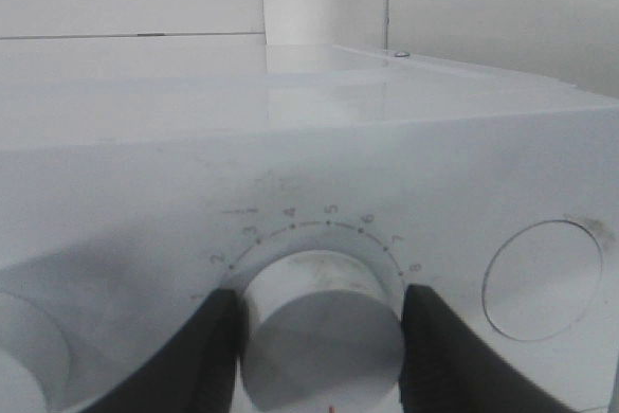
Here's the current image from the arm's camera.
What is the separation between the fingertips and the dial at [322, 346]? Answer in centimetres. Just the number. 1.0
